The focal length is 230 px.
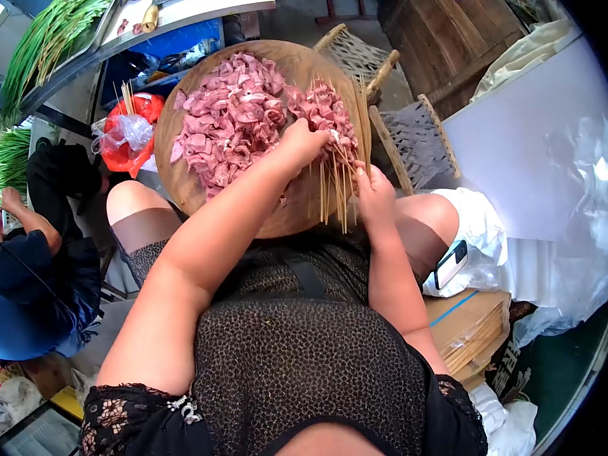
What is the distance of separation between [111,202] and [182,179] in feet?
0.527

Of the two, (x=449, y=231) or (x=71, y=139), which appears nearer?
(x=449, y=231)

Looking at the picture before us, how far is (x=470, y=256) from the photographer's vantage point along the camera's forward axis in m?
0.632

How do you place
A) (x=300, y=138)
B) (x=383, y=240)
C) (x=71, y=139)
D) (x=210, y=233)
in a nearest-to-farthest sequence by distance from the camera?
1. (x=210, y=233)
2. (x=300, y=138)
3. (x=383, y=240)
4. (x=71, y=139)

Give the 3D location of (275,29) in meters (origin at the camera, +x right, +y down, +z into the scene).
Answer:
(-0.097, -0.895, 0.770)

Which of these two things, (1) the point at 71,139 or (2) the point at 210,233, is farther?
(1) the point at 71,139

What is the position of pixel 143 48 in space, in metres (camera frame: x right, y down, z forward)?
(-0.655, -0.767, 0.589)

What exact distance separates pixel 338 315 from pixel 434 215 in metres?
0.265

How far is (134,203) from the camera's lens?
328mm

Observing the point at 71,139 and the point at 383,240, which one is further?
the point at 71,139

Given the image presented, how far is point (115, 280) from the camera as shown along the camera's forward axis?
2.523 ft

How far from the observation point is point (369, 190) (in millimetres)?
364

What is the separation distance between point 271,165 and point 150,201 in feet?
0.808

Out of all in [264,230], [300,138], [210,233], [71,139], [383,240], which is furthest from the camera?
[71,139]

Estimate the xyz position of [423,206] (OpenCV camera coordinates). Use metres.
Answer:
(0.222, -0.037, 0.391)

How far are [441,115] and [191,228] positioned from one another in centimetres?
96.0

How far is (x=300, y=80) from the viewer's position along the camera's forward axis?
443 mm

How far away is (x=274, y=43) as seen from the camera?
427 millimetres

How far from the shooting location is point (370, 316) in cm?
25.1

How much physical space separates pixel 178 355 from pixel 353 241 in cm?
37.5

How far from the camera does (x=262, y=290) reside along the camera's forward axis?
32.2 centimetres

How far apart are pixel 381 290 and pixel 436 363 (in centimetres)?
15.3

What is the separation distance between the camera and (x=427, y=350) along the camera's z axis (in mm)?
289
